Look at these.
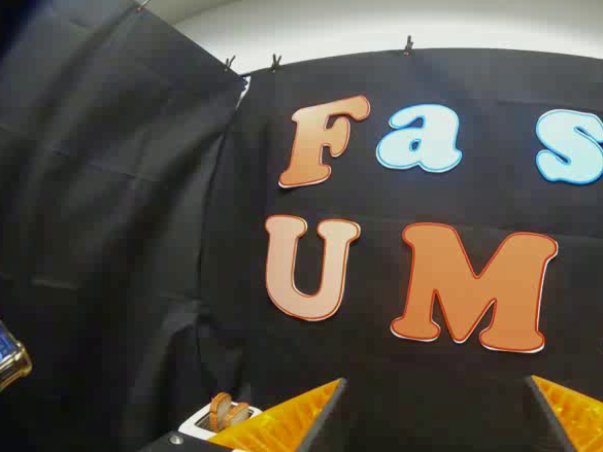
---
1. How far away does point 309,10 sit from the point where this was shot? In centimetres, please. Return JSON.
{"answer_cm": 126.8}
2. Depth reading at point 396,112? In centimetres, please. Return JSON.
{"answer_cm": 86.5}
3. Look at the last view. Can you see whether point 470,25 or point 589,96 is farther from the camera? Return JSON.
{"answer": "point 470,25"}
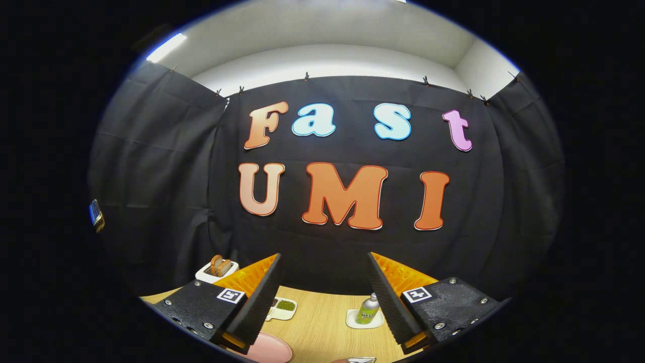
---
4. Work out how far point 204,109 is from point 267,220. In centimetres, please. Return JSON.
{"answer_cm": 96.5}
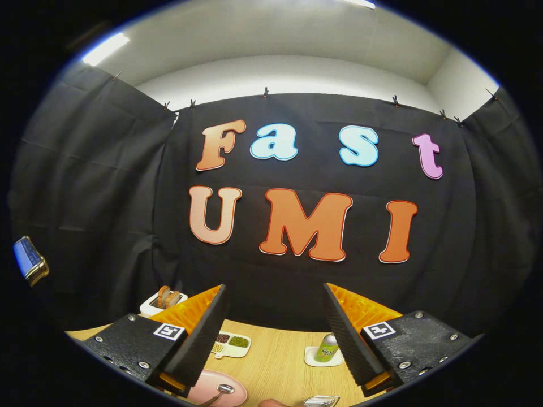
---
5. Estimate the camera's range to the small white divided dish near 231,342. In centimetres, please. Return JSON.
{"answer_cm": 45.1}
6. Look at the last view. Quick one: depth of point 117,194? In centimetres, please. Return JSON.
{"answer_cm": 69.6}
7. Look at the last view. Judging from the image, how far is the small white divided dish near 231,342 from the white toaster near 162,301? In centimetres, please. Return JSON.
{"answer_cm": 28.8}
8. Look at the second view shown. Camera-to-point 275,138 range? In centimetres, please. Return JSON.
{"answer_cm": 80.0}
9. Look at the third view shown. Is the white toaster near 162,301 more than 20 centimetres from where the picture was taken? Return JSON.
{"answer": true}
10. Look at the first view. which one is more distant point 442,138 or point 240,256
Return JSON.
{"answer": "point 240,256"}
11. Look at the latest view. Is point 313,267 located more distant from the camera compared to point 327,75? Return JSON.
{"answer": false}
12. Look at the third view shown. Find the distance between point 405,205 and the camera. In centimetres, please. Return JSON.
{"answer_cm": 61.9}
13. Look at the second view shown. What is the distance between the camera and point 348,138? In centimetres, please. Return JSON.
{"answer_cm": 71.3}
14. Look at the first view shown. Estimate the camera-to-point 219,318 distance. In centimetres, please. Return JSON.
{"answer_cm": 101.3}
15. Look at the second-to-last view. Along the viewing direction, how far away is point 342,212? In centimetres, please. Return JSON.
{"answer_cm": 69.6}
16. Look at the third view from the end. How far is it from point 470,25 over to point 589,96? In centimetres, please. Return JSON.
{"answer_cm": 51.8}
